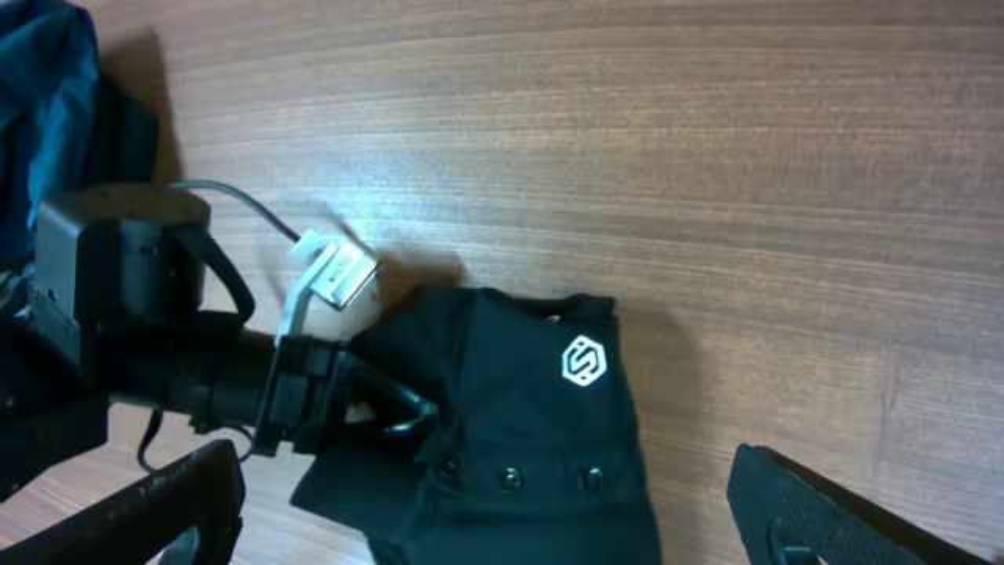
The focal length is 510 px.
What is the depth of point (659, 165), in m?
0.305
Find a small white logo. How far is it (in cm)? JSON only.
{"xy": [584, 358], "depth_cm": 26.3}
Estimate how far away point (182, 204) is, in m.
0.259
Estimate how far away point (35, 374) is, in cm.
22.3
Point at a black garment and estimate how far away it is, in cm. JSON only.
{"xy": [513, 488], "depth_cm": 25.6}
